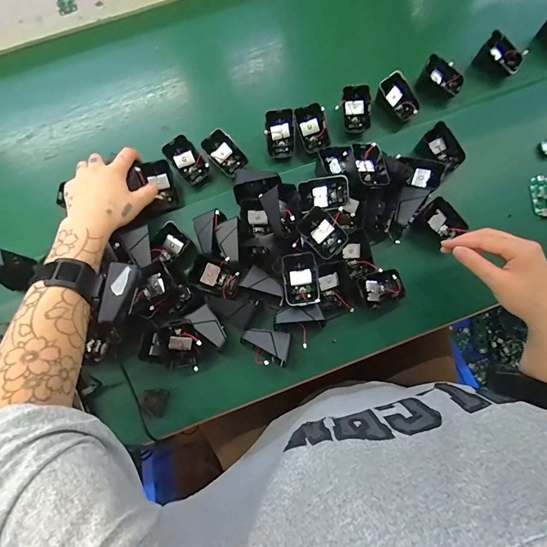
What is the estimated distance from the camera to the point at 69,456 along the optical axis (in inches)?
9.01

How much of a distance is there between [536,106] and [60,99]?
0.79m

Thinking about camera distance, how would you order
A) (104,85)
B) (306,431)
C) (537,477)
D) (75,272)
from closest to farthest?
1. (537,477)
2. (306,431)
3. (75,272)
4. (104,85)

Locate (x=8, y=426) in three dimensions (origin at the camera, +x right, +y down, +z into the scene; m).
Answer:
(-0.195, 0.113, 0.241)

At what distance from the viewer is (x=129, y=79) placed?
0.58 metres

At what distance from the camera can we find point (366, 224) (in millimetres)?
474

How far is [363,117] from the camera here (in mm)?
515

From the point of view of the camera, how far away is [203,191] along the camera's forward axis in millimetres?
512

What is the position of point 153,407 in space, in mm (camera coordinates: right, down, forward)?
(-158, 177, 430)

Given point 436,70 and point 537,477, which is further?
point 436,70

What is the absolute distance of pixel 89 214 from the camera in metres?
0.39

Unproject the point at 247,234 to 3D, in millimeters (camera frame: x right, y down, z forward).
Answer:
(-38, -56, 473)

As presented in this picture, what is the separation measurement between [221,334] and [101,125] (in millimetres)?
414

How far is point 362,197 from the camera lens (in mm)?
465

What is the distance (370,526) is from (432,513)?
0.113 ft

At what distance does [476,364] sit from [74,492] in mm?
874

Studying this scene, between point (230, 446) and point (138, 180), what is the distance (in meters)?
0.44

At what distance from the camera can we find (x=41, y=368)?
27.6 cm

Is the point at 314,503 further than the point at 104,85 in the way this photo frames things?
No

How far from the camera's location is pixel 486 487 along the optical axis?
0.19m

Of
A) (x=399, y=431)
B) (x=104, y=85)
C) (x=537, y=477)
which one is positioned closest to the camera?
(x=537, y=477)

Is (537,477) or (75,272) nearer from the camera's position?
(537,477)

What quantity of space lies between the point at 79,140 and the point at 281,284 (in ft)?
1.37
